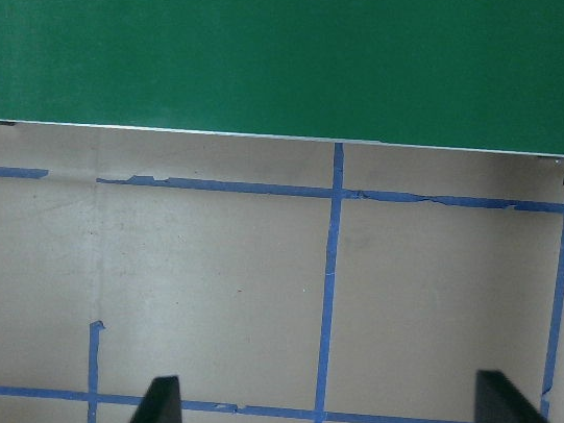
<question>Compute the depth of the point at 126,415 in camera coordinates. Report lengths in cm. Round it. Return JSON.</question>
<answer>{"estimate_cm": 54}</answer>
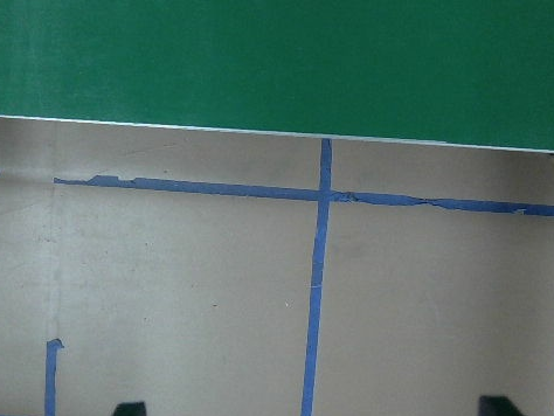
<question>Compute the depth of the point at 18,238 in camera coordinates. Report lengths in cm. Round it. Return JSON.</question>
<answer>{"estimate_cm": 51}</answer>
